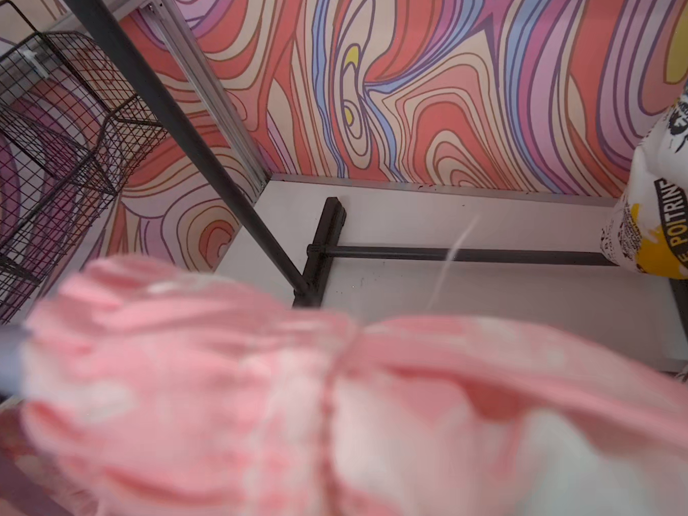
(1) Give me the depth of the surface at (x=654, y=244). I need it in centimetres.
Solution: Roughly 26.1 centimetres.
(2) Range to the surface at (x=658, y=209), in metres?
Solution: Around 0.254 metres.
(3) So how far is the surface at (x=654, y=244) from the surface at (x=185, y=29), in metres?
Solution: It's about 0.735 metres.
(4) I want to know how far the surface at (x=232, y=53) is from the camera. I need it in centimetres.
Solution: The camera is 63.4 centimetres from the surface at (x=232, y=53).
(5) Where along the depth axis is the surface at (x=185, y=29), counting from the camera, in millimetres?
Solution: Its depth is about 623 millimetres.
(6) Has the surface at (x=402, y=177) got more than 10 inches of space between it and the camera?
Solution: yes
